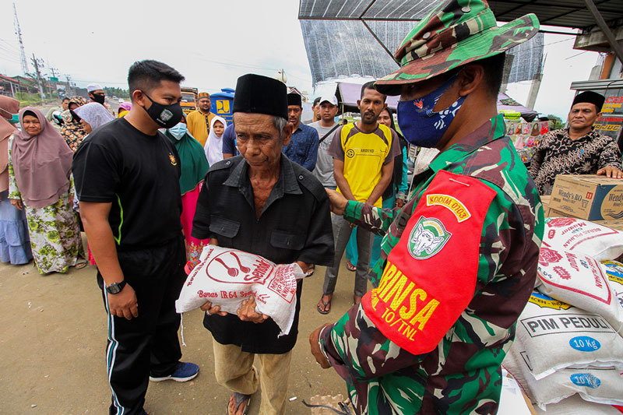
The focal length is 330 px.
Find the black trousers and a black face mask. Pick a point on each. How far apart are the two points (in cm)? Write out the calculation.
Black trousers: pixel (146, 329), depth ~ 137.9 cm
Black face mask: pixel (164, 113), depth ~ 134.9 cm
Offset in the image plane ~ 89.2 cm
Depth offset = 137.9 - 134.9 = 3.0 cm
Straight-line distance = sqrt(offset in the image plane**2 + depth offset**2) = sqrt(89.2**2 + 3.0**2) = 89.3 cm
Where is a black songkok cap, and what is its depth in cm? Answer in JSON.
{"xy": [261, 96], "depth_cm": 109.3}
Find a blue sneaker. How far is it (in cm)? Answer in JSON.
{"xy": [181, 373], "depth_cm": 169.8}
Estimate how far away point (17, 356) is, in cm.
183.5
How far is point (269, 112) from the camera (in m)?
1.119
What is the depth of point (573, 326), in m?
1.140
